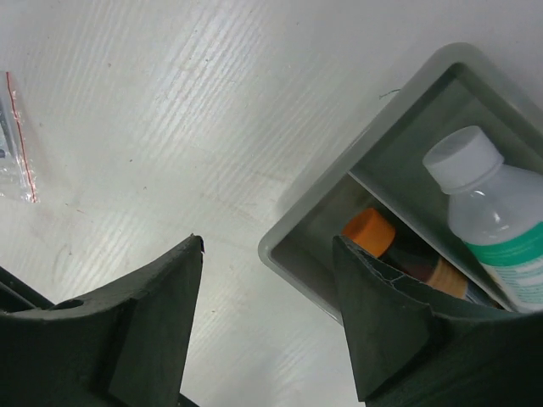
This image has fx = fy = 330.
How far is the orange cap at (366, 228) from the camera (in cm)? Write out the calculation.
True size ≈ 2.6 cm
Opposite edges: (353, 217), (388, 247)
Apparent size = sqrt((388 - 353)^2 + (247 - 217)^2) = 46 px
Distance = focal length * true size / apparent size = 330 * 2.6 / 46 = 18.7 cm
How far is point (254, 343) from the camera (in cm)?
26.2
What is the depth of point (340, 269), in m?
0.134
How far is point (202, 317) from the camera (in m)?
0.263
